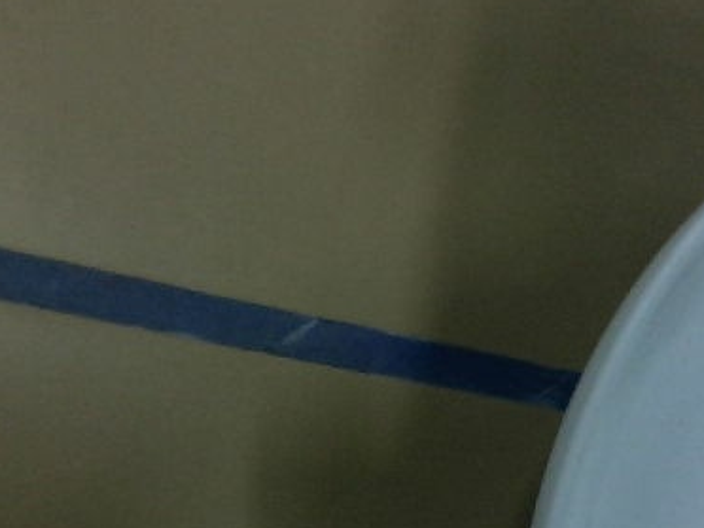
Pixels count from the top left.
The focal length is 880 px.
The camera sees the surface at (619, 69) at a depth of 8 inches.
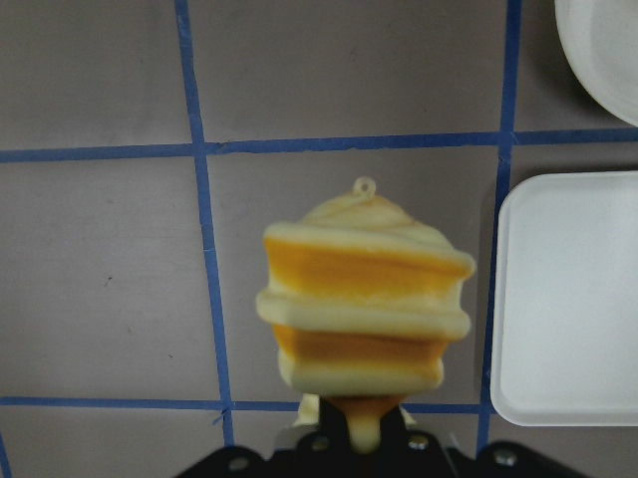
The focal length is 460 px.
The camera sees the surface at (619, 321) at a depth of 15 inches.
